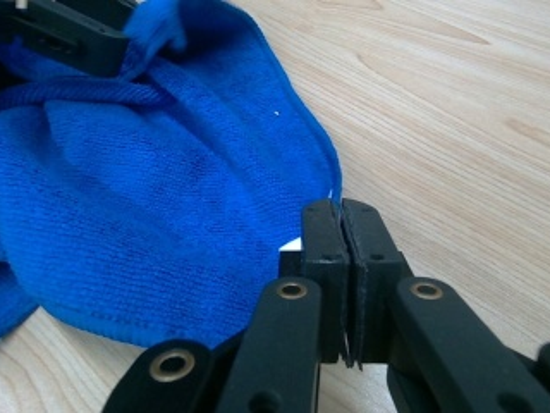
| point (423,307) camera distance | 6.4 cm |
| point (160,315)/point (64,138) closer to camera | point (160,315) |
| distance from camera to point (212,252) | 14.7 cm |
